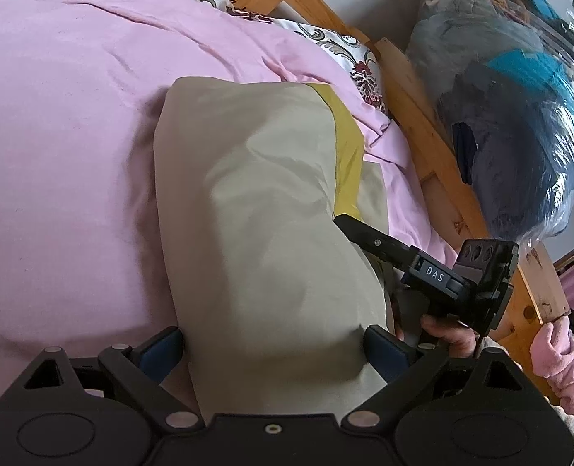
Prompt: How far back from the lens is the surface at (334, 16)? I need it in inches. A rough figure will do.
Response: Roughly 19 in.

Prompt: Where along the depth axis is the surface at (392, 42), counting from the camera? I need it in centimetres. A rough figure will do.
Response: Around 59 cm.

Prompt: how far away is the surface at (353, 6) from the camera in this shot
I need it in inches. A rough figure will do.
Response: The camera is 21 in from the surface at (353, 6).

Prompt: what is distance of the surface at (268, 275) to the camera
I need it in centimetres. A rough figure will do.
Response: 13 cm.

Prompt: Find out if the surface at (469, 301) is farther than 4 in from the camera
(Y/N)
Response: Y

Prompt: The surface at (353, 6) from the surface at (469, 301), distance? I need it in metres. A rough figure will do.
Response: 0.64 m or so.

